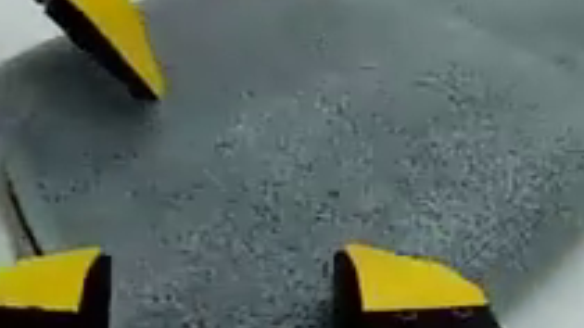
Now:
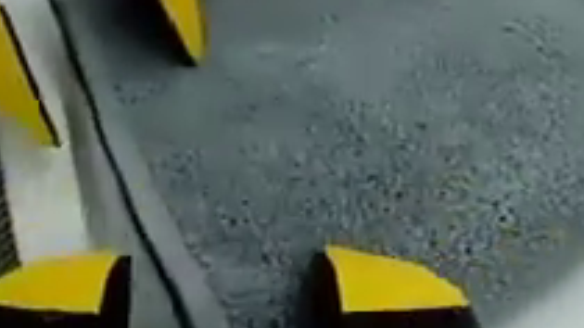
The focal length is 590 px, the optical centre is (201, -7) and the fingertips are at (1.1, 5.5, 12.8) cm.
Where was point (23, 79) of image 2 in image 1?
out of view
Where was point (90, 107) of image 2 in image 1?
[15, 206]
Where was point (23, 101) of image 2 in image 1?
out of view
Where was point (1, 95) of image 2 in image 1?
out of view
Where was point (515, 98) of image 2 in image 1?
[430, 151]
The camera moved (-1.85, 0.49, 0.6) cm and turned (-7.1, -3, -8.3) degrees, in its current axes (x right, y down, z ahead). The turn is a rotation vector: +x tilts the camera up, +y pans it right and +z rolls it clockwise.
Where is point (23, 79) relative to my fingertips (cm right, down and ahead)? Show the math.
Match in image 1: out of view, so can't triangulate
Depth by eye ≈ 15.9 cm
Right of the camera ≈ -5.0 cm
Down from the camera ≈ 2.4 cm
Offset = (right, down, depth) − fingertips = (-5.0, 2.4, 15.9) − (1.1, 5.5, 12.8) = (-6.1, -3.1, 3.1) cm
Between the fingers? no
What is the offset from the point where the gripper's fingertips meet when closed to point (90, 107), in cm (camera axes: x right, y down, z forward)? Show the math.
Match in image 1: (15, 206)
Lens distortion: too large to triangulate
Depth by eye ≈ 17.6 cm
Right of the camera = (x − centre x) × depth ÷ focal length = (90 − 201) × 17.6 ÷ 590 = -3.3 cm
Down from the camera = (y − centre y) × depth ÷ focal length = (107 − (-7)) × 17.6 ÷ 590 = 3.4 cm
Offset = (right, down, depth) − fingertips = (-3.3, 3.4, 17.6) − (1.1, 5.5, 12.8) = (-4.4, -2.1, 4.8) cm
Between the fingers? no
